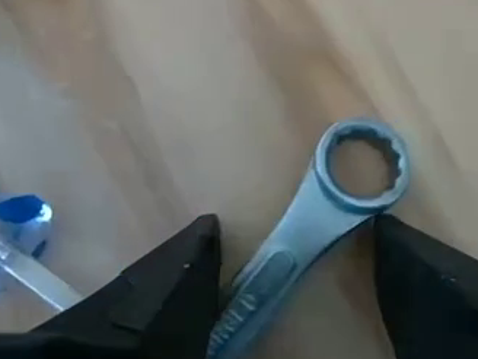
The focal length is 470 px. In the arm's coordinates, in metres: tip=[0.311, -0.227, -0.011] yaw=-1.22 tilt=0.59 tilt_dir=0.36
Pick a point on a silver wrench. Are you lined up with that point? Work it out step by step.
Silver wrench: pixel (357, 171)
Where the gripper would land: (301, 237)
Offset right in the picture ≈ 0.014 m
Offset up in the picture ≈ 0.014 m
Picture right, in the arm's axes = (cos(yaw), sin(yaw)) = (cos(-1.22), sin(-1.22)) = (0.344, -0.939)
Picture up, in the arm's axes = (-sin(yaw), cos(yaw)) = (0.939, 0.344)
Move = offset right × picture right + offset up × picture up = 0.014 × (0.344, -0.939) + 0.014 × (0.939, 0.344) = (0.018, -0.008) m
Target = tip + move = (0.311, -0.227) + (0.018, -0.008) = (0.329, -0.235) m
Length of the move = √(0.018² + (-0.008)²) = 0.01970 m
Lined up (within 0.02 m)? 0.01970 < 0.02, so yes
